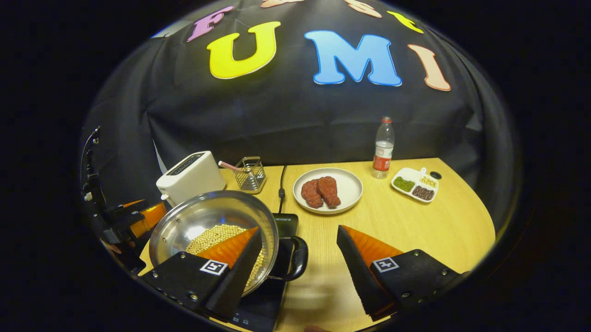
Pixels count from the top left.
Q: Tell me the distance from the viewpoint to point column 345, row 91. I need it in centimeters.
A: 43.6 centimeters
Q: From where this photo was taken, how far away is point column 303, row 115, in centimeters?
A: 50.2 centimeters
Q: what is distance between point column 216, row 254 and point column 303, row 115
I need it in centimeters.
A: 51.9 centimeters
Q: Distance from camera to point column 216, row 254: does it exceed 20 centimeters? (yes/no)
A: No
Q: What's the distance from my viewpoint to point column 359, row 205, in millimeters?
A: 367 millimeters
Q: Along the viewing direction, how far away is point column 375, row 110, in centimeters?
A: 45.2 centimeters
